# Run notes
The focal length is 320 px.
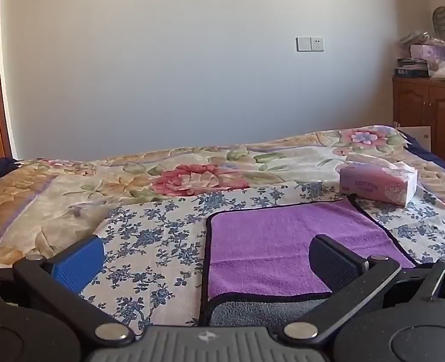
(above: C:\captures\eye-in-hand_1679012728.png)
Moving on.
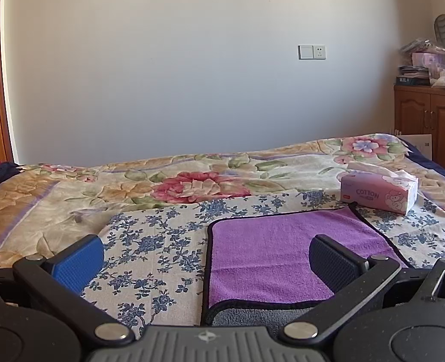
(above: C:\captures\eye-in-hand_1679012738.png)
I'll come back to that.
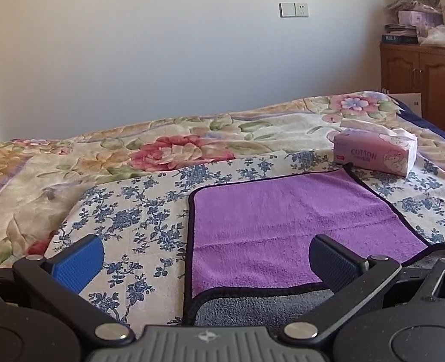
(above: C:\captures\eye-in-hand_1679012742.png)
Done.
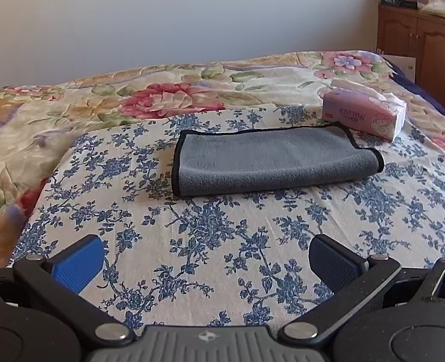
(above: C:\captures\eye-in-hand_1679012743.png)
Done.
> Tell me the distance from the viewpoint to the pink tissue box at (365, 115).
Approx. 54.9 cm.
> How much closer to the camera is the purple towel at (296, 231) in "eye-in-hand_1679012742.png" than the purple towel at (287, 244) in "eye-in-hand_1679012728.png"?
7.4 cm.
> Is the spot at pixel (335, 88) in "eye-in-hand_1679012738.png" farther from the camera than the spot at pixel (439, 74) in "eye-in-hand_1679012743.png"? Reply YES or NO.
YES.
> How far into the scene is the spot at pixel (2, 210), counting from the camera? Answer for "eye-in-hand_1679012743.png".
Approx. 42.0 cm.
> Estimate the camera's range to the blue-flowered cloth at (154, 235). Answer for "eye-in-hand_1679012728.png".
Approx. 54.8 cm.
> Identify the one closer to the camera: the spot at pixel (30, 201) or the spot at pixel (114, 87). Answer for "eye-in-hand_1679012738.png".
The spot at pixel (30, 201).
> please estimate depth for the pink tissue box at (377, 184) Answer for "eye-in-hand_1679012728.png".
Approx. 59.2 cm.
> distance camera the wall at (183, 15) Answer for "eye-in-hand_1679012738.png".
Approx. 165.3 cm.
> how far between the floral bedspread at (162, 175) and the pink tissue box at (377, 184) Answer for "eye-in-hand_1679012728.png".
Approx. 59.8 cm.
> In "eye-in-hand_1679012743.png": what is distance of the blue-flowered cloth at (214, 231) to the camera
Approx. 35.9 cm.
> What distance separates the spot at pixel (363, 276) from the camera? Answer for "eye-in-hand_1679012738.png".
Approx. 8.6 cm.
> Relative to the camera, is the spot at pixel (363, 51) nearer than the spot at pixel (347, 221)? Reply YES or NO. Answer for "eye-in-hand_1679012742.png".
NO.
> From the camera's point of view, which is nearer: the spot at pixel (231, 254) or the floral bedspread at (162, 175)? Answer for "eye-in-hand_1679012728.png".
The spot at pixel (231, 254).
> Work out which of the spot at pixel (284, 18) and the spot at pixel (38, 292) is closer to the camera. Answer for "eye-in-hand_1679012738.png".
The spot at pixel (38, 292).
